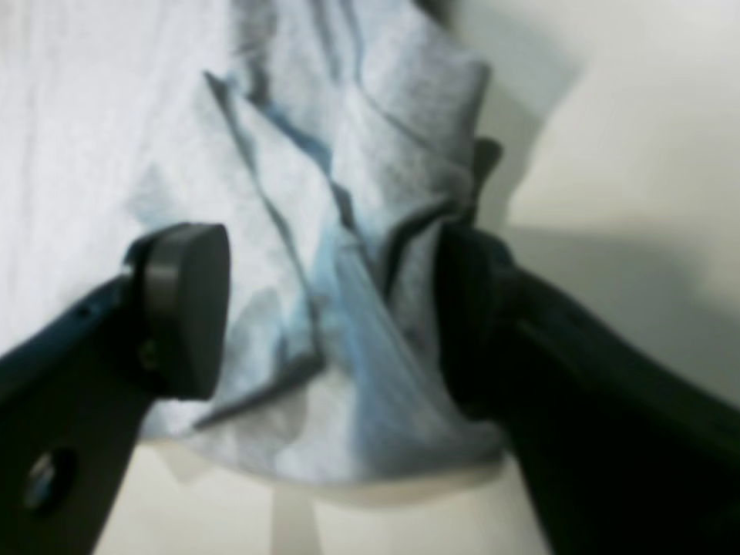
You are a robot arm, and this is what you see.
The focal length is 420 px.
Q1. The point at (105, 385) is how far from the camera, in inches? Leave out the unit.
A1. 2.8

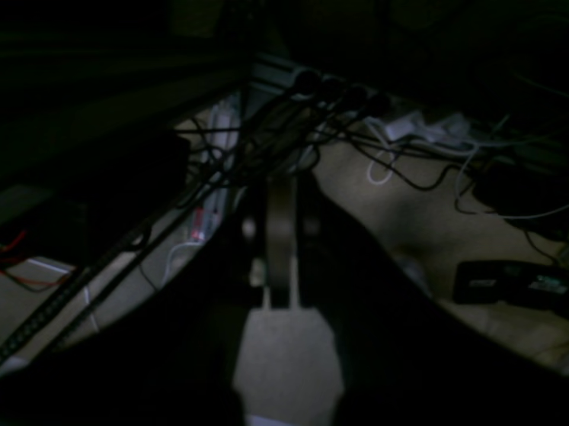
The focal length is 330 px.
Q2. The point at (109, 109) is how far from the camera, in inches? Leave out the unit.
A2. 8.1

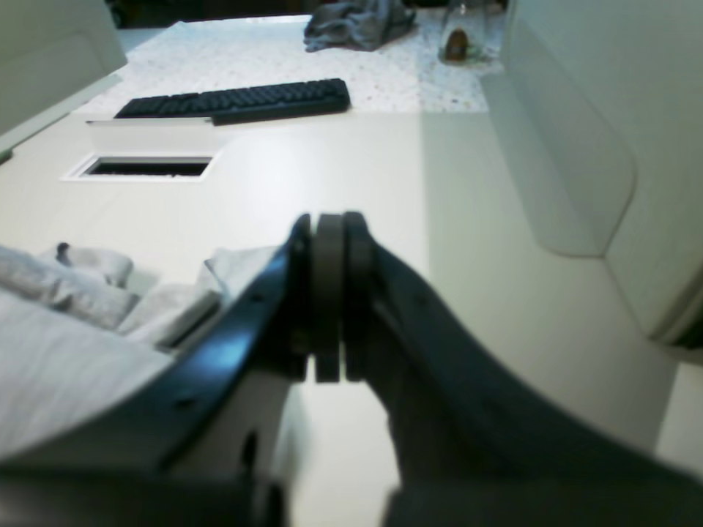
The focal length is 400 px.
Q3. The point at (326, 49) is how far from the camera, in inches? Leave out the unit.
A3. 37.5

